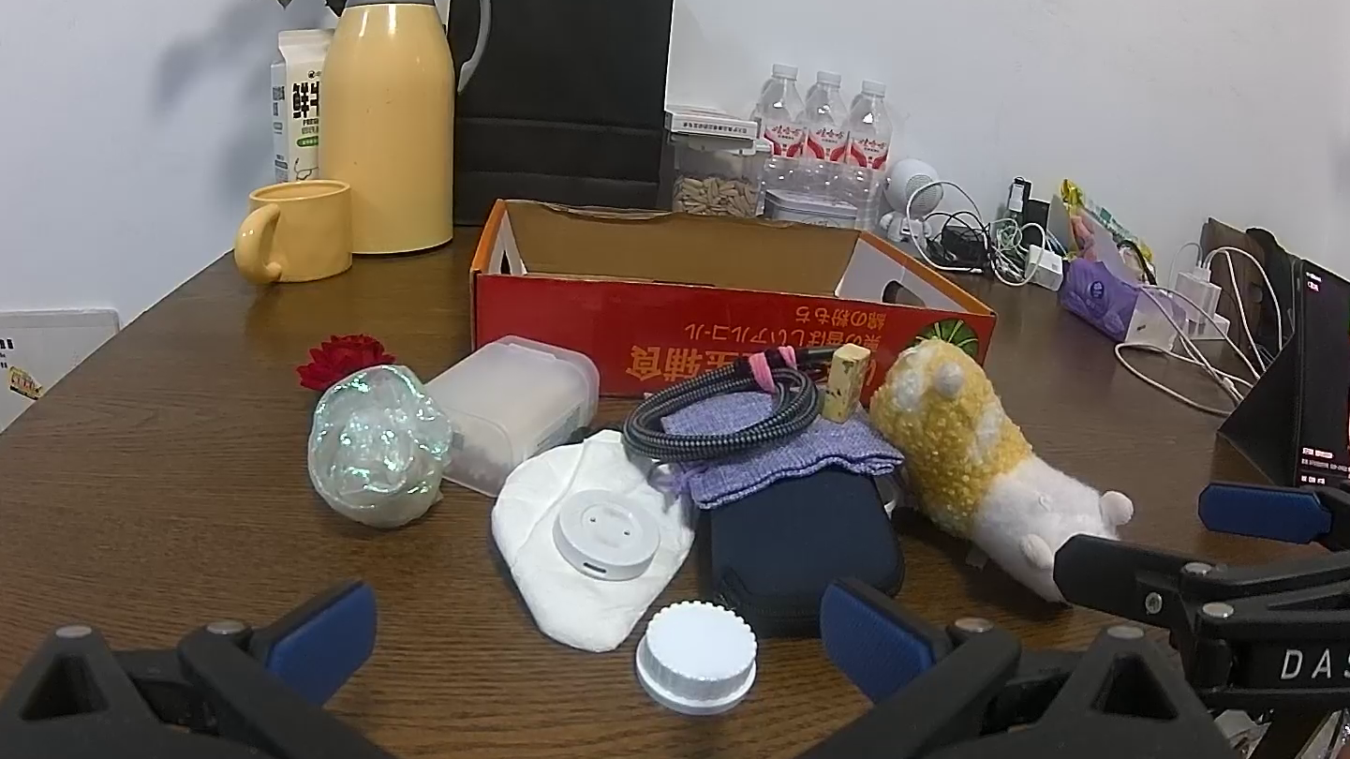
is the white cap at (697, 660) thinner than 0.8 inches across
No
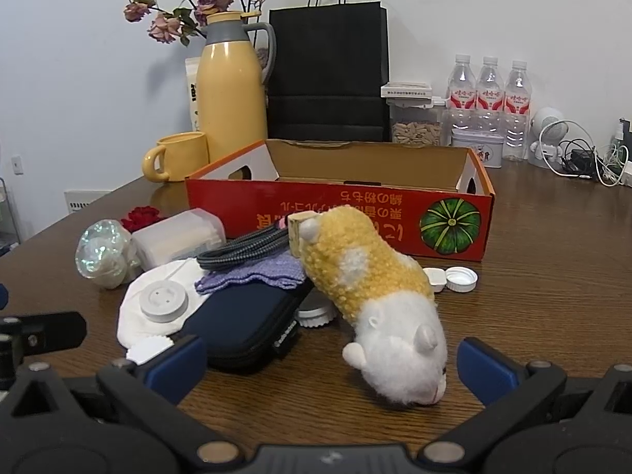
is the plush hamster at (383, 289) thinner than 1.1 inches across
No
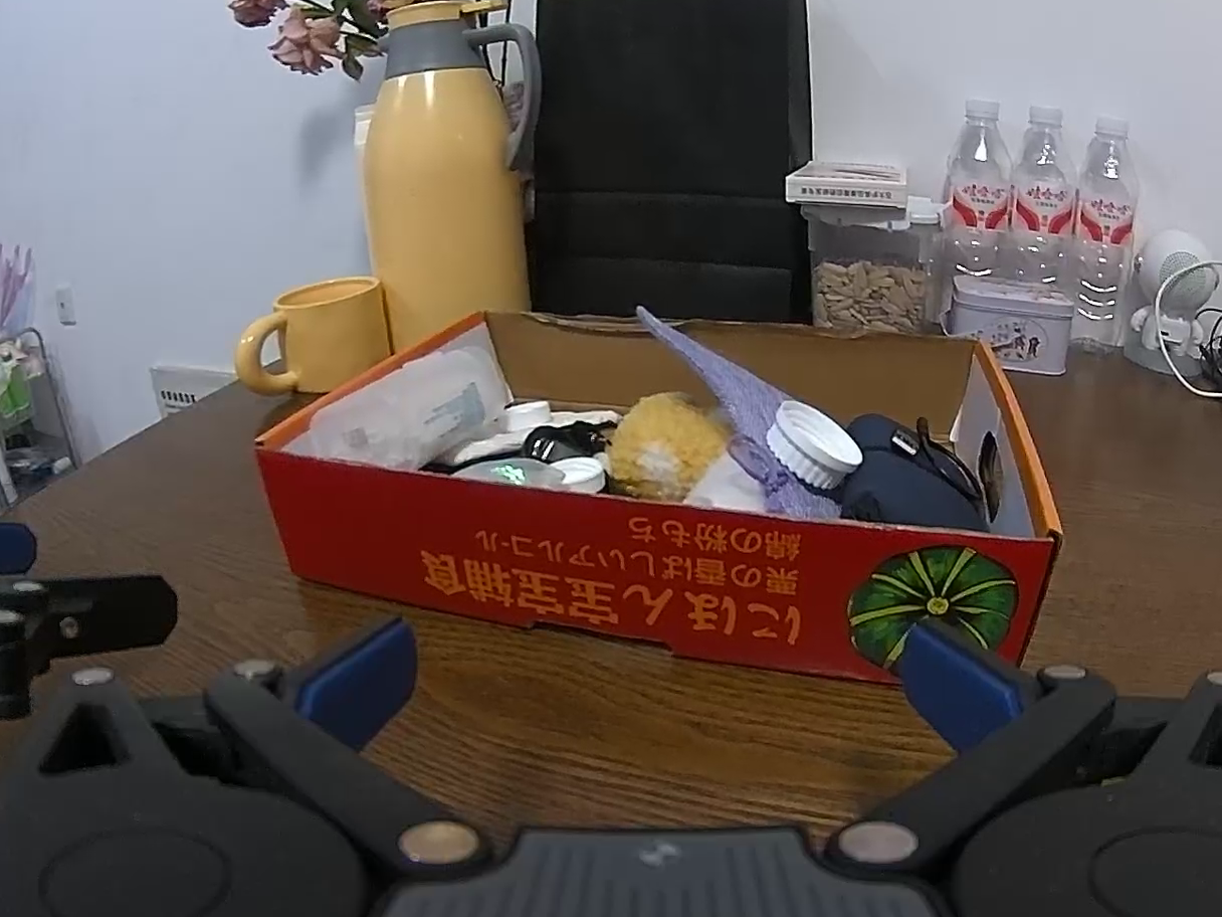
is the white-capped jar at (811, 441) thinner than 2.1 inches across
Yes
